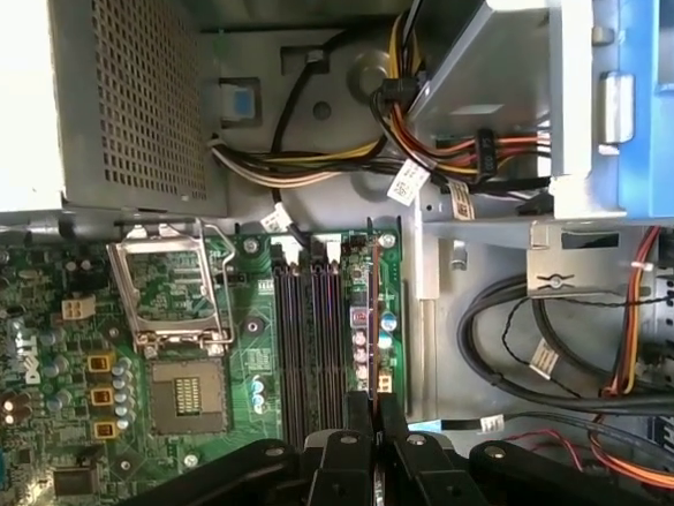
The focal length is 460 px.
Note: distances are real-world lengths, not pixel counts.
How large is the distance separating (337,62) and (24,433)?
26.7cm

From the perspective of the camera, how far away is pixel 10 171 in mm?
98

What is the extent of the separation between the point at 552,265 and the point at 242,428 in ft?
0.593

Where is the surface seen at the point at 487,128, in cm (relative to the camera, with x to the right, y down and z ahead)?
(7.2, -5.9, 21.8)

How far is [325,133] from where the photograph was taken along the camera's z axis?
249mm

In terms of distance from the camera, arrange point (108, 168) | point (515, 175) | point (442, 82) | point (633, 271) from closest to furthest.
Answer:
point (108, 168), point (442, 82), point (633, 271), point (515, 175)

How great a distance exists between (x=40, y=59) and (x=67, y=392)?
209 millimetres

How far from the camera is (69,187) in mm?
100

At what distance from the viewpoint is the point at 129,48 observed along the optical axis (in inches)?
5.35

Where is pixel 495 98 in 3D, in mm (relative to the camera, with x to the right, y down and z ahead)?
(58, -56, 167)

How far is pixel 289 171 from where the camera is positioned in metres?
0.238

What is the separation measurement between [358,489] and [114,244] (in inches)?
7.12

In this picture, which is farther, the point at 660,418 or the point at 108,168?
the point at 660,418

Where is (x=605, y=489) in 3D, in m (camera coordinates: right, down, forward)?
(0.052, 0.046, 0.086)

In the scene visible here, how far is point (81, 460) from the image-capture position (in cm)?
24.6

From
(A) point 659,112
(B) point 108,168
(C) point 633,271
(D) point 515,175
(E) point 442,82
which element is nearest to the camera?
(A) point 659,112

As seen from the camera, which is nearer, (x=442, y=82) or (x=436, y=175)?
(x=442, y=82)

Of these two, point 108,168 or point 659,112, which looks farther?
point 108,168

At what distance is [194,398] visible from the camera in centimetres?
24.7

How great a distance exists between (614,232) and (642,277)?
2.4cm

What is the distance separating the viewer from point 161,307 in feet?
0.802

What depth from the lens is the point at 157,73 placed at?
15.9 centimetres

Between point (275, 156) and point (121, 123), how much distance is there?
11.0 cm
